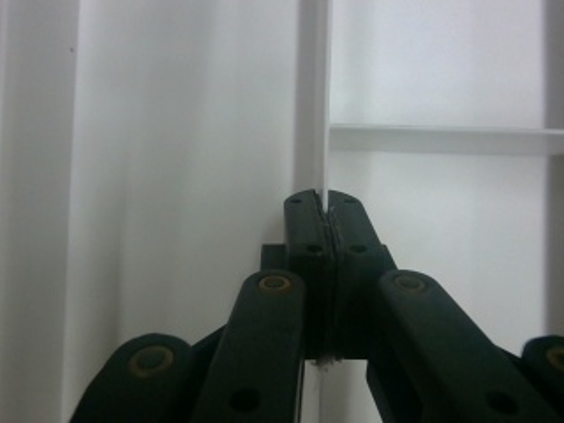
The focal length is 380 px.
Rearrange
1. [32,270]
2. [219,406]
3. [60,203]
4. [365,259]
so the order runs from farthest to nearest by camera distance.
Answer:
[60,203], [32,270], [365,259], [219,406]

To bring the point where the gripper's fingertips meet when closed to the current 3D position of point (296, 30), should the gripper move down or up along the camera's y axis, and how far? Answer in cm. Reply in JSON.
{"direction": "up", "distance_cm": 9.0}

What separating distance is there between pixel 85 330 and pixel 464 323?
0.155 meters

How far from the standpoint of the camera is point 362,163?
18.4 centimetres

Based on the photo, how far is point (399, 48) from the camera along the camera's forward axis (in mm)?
191

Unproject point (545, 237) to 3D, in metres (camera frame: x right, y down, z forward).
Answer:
(0.127, 0.012, 0.183)

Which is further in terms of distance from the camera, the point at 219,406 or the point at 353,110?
the point at 353,110

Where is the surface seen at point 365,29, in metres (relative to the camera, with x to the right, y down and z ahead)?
(0.042, -0.092, 0.191)

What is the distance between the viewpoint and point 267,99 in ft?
0.560

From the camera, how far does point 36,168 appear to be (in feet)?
0.438

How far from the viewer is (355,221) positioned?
102 millimetres

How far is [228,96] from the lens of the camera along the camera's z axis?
171 mm

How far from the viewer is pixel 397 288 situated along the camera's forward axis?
73 mm

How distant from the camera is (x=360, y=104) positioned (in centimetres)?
18.9

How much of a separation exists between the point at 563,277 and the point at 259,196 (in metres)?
0.150

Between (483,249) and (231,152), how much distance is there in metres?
0.128

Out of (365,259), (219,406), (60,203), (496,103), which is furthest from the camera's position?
(496,103)

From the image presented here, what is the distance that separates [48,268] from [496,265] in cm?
19.6

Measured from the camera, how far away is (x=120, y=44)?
0.171 m

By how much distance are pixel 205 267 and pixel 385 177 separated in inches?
3.70

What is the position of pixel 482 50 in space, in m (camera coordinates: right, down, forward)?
(0.100, -0.081, 0.190)

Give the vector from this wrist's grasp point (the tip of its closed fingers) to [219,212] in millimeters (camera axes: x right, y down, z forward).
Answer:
(-37, -7, 54)

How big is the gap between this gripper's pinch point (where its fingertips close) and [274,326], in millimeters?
52

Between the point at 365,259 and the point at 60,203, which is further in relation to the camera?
the point at 60,203

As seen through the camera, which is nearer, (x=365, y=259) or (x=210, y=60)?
(x=365, y=259)

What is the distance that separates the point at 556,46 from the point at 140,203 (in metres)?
0.215

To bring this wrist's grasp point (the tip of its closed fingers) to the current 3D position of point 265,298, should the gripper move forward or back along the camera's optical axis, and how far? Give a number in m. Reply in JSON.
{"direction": "back", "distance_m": 0.042}
